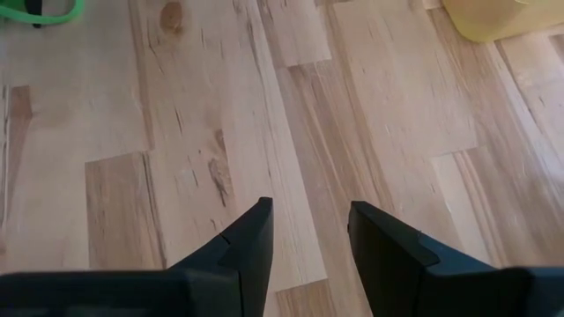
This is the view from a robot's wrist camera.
Relative to my gripper, is the shallow translucent yellow plastic bin at column 488, row 20 on the left or the right?
A: left
B: right
B
